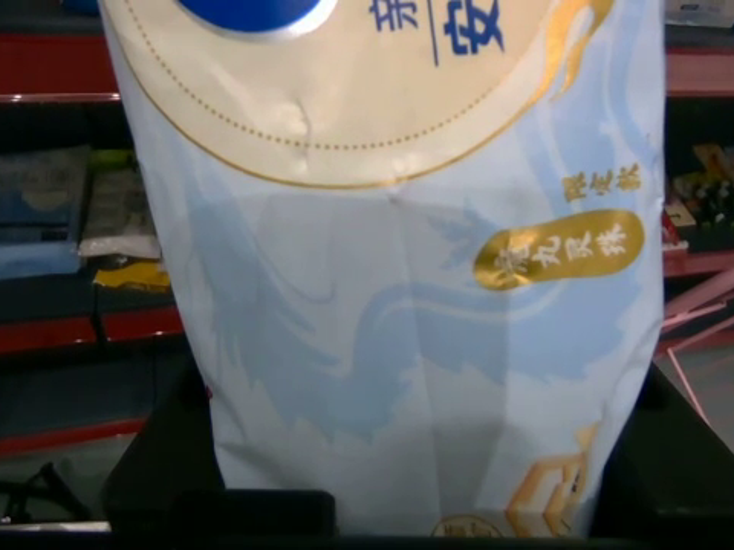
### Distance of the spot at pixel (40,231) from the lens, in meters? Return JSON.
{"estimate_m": 0.652}

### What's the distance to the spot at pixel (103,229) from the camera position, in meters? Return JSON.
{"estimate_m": 0.671}

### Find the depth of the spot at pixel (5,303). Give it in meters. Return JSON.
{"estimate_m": 0.649}

